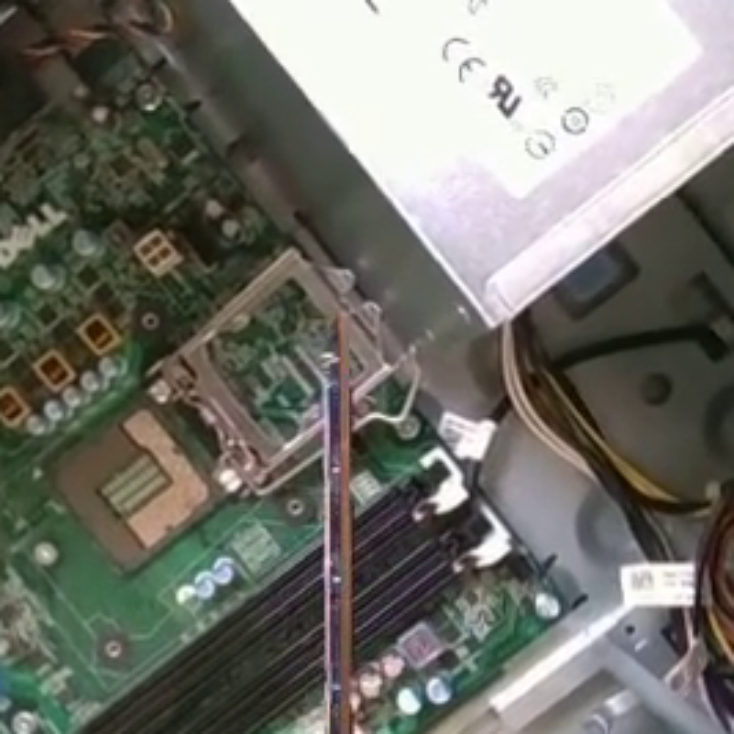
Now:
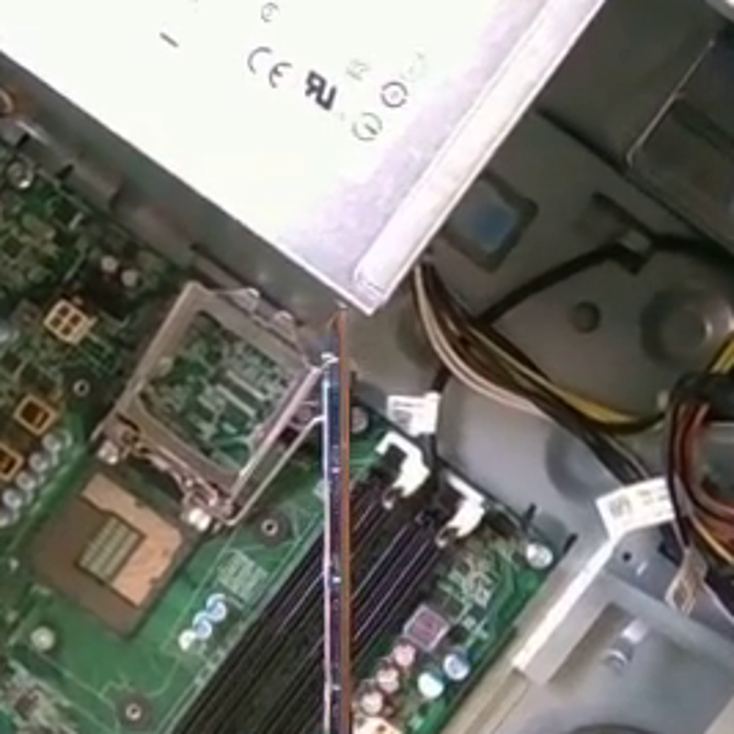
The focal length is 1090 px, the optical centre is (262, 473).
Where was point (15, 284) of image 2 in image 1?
[113, 202]
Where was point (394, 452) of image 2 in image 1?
[439, 468]
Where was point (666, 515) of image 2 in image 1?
[684, 600]
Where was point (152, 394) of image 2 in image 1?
[218, 347]
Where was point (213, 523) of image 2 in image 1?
[242, 488]
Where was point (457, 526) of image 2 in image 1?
[479, 556]
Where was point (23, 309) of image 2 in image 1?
[115, 228]
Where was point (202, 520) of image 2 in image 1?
[232, 482]
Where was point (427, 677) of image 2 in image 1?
[407, 693]
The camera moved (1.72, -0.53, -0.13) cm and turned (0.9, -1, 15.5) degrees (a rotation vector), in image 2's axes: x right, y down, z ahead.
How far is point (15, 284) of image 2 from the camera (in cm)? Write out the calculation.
In image 1: (113, 202)
Lens distortion: small
With the camera's turn undone = (113, 202) rotated by (-0.9, 1, -15.5) degrees = (68, 267)
Shift in x = 68 - 15 = 53 px
Pixels from centre = 68 - 262 = -194 px
Depth = (focal length × move right - pixels from centre × move ahead) / shift = (1090 × 1.72 - (-194) × (-0.13)) / 53 = (1874.8 - 25.22) / 53 = 1849.58 / 53 = 34.9 cm
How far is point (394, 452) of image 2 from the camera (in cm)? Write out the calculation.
In image 1: (439, 468)
Lens distortion: small
With the camera's turn undone = (439, 468) rotated by (-0.9, 1, -15.5) degrees = (453, 435)
Shift in x = 453 - 394 = 59 px
Pixels from centre = 453 - 262 = 191 px
Depth = (focal length × move right - pixels from centre × move ahead) / shift = (1090 × 1.72 - 191 × (-0.13)) / 59 = (1874.8 - (-24.83)) / 59 = 1899.63 / 59 = 32.2 cm
